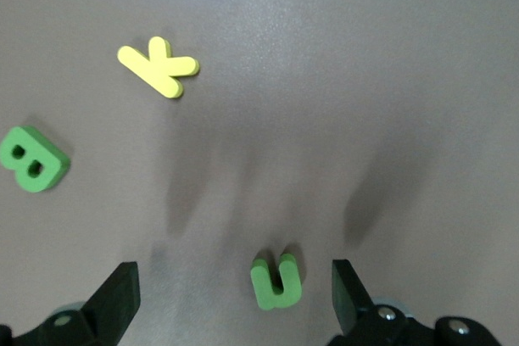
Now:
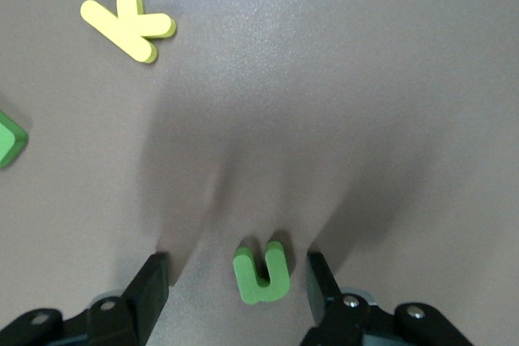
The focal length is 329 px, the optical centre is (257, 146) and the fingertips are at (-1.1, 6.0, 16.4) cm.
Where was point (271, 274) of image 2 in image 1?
[284, 283]
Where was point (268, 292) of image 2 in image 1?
[282, 299]
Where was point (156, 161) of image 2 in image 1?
[181, 181]
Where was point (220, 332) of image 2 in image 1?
[239, 334]
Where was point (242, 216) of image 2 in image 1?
[258, 231]
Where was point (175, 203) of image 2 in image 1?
[199, 219]
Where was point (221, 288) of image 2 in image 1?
[240, 296]
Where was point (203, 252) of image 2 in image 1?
[224, 262]
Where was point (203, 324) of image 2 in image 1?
[223, 327]
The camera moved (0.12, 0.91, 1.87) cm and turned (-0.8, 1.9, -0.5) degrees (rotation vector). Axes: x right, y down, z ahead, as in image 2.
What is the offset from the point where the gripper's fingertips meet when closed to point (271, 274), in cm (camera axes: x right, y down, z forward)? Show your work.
In image 1: (284, 283)
Lens distortion: small
Corrected for the turn = (284, 283) rotated by (0.8, -1.9, 0.5) degrees = (272, 278)
Disparity in y = 278 - 274 = 4 px, too small to triangulate
Depth ≈ 14.3 cm
Right of the camera = (x - centre x) * depth / focal length = (271 - 257) * 14.3 / 329 = 0.6 cm
Down from the camera = (y - centre y) * depth / focal length = (274 - 146) * 14.3 / 329 = 5.6 cm
From the fingertips = (right, down, depth) - fingertips = (0.6, 5.6, 14.3) - (-1.1, 6.0, 16.4) = (1.7, -0.4, -2.1) cm
Would closing now pinch that exact spot? yes
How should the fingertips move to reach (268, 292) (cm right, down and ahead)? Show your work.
In image 1: (282, 299)
Lens distortion: small
Corrected for the turn = (282, 299) rotated by (0.8, -1.9, 0.5) degrees = (270, 293)
Disparity in x = 270 - 268 = 2 px, too small to triangulate
Depth ≈ 14.4 cm
Right of the camera = (x - centre x) * depth / focal length = (268 - 257) * 14.4 / 329 = 0.5 cm
Down from the camera = (y - centre y) * depth / focal length = (292 - 146) * 14.4 / 329 = 6.4 cm
From the fingertips = (right, down, depth) - fingertips = (0.5, 6.4, 14.4) - (-1.1, 6.0, 16.4) = (1.6, 0.4, -2.0) cm
Would closing now pinch that exact spot? yes
